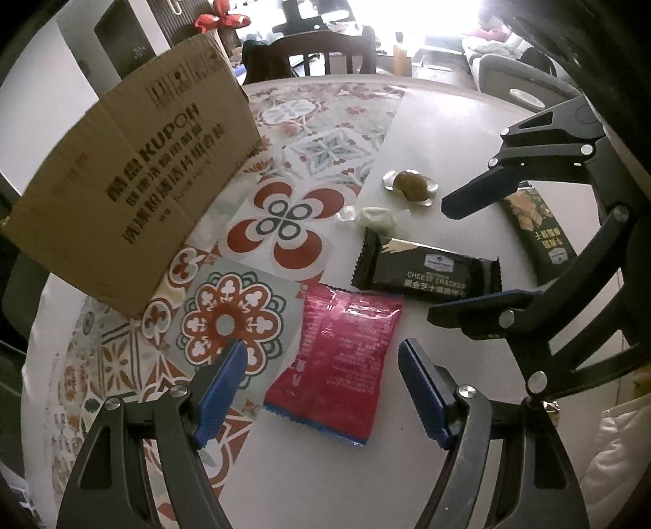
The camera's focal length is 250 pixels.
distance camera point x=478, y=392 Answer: 6.6 cm
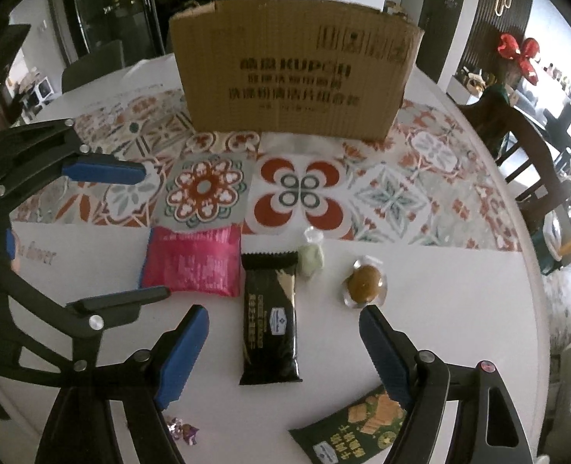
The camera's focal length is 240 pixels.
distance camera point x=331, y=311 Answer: 16.0 cm
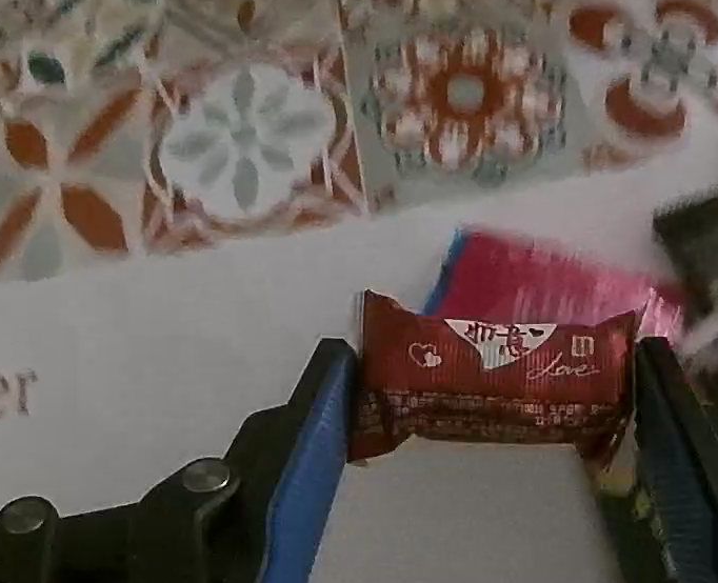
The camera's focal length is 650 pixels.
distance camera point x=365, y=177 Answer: 23.6 cm
